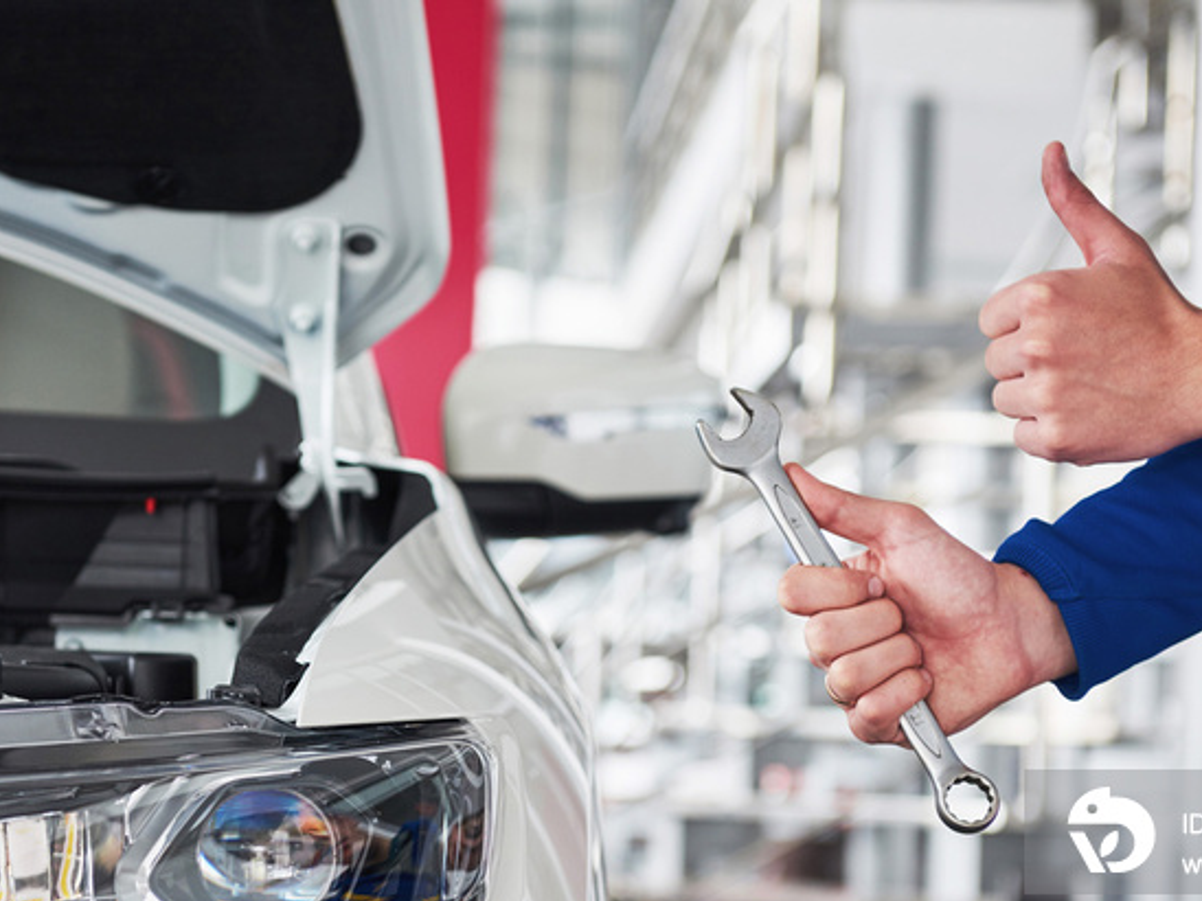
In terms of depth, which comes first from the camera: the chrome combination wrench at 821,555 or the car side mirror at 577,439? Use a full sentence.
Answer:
Between the chrome combination wrench at 821,555 and the car side mirror at 577,439, the one closer to the camera is the chrome combination wrench.
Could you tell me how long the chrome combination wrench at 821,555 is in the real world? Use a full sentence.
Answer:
Measured along its longest side, the chrome combination wrench at 821,555 is about 0.8 feet.
